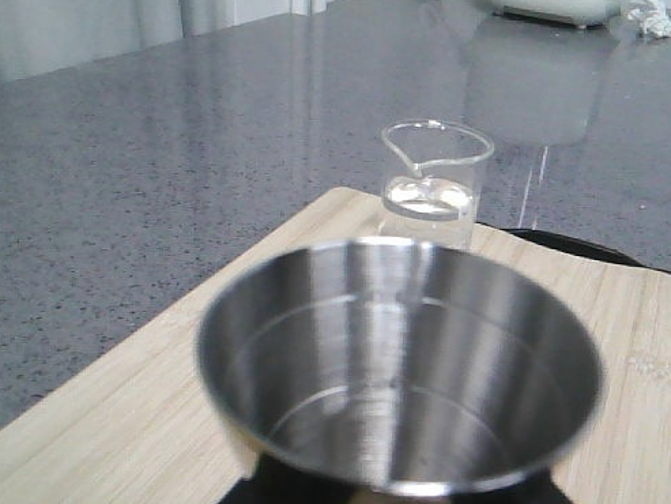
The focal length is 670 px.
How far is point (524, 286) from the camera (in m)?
0.098
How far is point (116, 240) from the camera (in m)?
0.347
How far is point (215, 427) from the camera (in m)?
0.217
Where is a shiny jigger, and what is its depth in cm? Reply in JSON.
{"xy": [403, 379], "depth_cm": 11.1}
